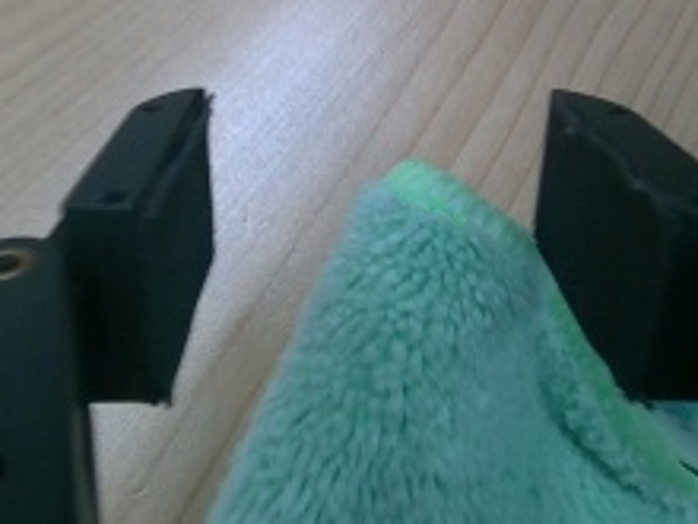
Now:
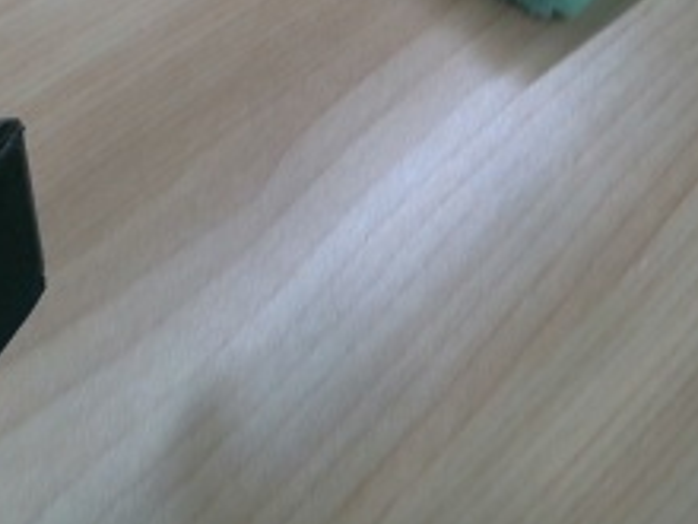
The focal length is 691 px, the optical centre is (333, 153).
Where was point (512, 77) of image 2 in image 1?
out of view
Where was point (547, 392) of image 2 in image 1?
out of view
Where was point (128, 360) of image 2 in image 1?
out of view
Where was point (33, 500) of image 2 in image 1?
out of view
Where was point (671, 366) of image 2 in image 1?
out of view
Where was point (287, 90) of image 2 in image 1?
out of view
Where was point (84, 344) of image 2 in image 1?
out of view
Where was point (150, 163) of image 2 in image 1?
out of view
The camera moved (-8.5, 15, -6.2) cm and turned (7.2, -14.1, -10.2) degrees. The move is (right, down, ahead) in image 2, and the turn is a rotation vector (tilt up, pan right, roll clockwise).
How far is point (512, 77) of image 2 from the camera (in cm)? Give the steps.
Same point in image 1: out of view, so can't triangulate
Depth by eye ≈ 17.7 cm
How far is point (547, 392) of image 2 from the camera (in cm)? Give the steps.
Same point in image 1: out of view, so can't triangulate
Depth by eye ≈ 14.0 cm
